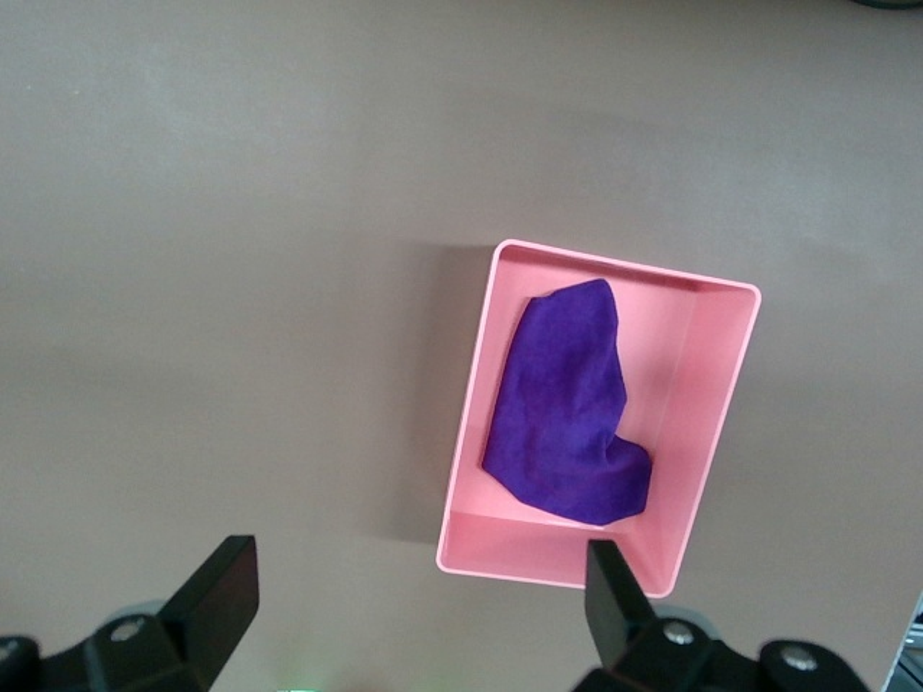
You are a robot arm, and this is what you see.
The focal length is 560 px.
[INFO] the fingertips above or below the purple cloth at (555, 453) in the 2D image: Below.
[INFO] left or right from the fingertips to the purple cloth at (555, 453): Right.
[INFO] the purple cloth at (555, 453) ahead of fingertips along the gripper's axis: 414 millimeters.
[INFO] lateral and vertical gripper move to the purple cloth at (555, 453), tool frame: 110 millimeters right / 99 millimeters down.
